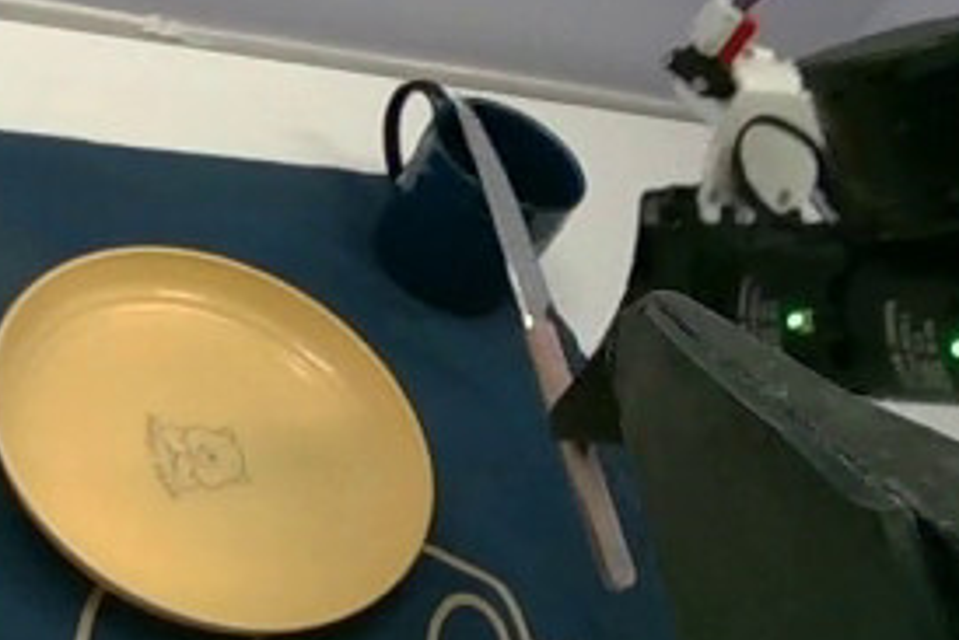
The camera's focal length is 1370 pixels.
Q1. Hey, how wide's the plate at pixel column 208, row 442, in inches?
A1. 7.7 in

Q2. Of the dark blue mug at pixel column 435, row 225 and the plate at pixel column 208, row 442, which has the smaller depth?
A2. the plate

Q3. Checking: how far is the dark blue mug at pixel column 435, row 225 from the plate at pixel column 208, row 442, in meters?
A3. 0.182 m

